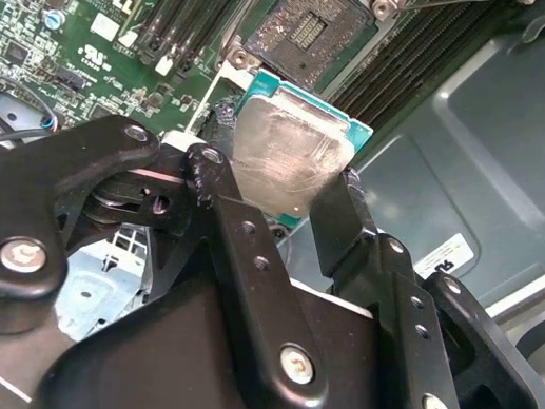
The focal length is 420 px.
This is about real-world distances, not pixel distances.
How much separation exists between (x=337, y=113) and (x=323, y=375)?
0.313 ft

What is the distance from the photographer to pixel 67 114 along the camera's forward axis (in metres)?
0.26

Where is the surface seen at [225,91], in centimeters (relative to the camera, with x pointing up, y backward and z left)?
(7.1, -25.9, 3.0)

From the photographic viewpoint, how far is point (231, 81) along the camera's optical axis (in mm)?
256

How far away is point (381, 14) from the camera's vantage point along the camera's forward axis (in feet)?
0.75

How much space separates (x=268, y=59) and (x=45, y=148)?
0.602 feet

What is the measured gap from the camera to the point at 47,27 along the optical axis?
0.23 m

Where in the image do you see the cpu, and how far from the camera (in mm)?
(287, 145), 142 mm

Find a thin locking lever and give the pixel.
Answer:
[465,0]

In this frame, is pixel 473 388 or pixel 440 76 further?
pixel 440 76

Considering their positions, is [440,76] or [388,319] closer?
[388,319]

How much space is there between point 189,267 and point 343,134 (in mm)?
73

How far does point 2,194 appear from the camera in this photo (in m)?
0.07

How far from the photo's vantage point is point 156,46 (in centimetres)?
22.7

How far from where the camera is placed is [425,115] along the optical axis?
268 millimetres

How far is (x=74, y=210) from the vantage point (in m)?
0.09

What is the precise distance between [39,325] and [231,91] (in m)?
0.22

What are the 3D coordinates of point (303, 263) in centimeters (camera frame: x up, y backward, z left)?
(-4.2, -30.3, -2.2)

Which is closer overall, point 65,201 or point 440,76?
point 65,201
